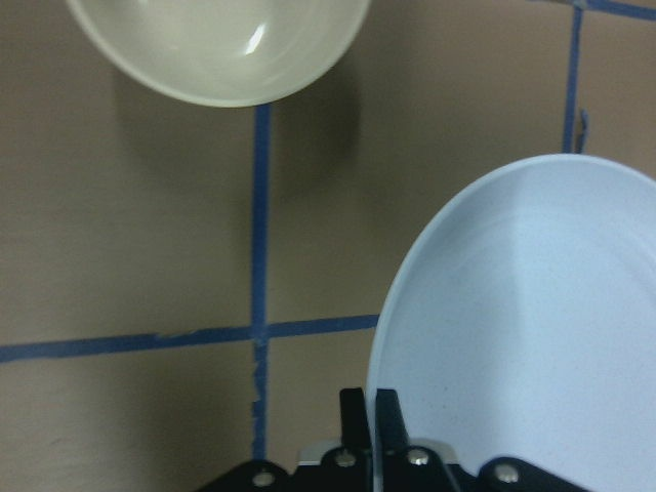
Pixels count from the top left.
If I'm looking through this camera, how far away is the spot at <277, 445>?
Answer: 29.2 centimetres.
How far into the scene is the spot at <467, 171>, counting from the camera?
Answer: 31.8 centimetres.
Can you tell me whether the spot at <487, 116> or the spot at <425, 262> is closer to the camera?
Answer: The spot at <425, 262>.
